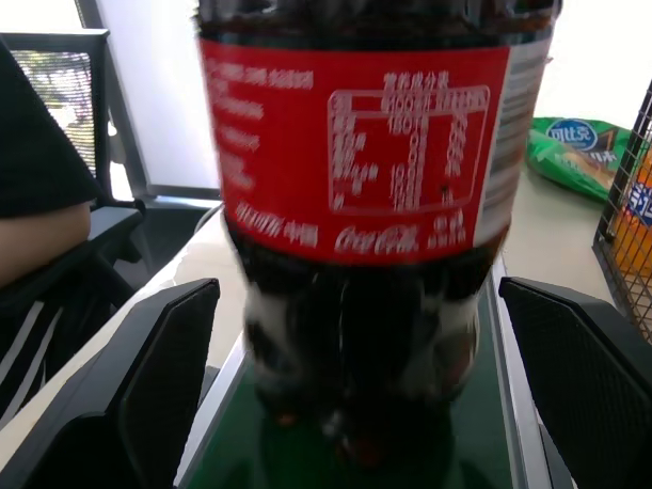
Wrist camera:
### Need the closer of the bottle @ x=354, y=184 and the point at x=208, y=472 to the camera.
I'd say the bottle @ x=354, y=184.

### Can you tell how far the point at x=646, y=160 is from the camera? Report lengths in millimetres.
Roughly 264 mm from the viewpoint.

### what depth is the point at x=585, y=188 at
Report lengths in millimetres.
It's about 369 mm away.

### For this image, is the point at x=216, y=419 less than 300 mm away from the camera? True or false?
True.

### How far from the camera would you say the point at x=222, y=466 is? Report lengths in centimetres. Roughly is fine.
The point at x=222, y=466 sits about 11 cm away.

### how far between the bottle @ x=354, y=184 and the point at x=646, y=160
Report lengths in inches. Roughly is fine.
Close to 11 in.

